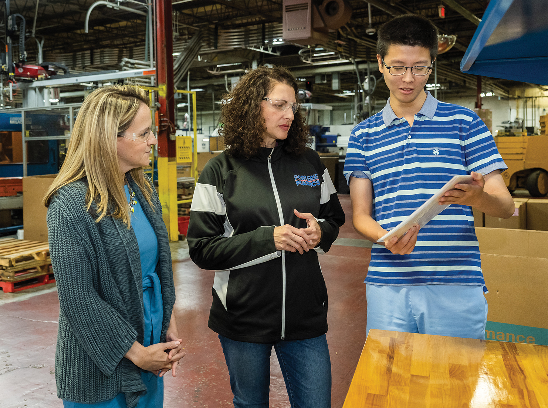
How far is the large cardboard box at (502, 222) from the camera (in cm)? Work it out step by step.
Edges: (484, 214), (526, 214)
Real span: about 35.1 cm
Span in the image = 526 - 484 = 42 px
Focal length: about 450 px
Depth = focal length * real span / span in the image = 450 * 35.1 / 42 = 376.1 cm
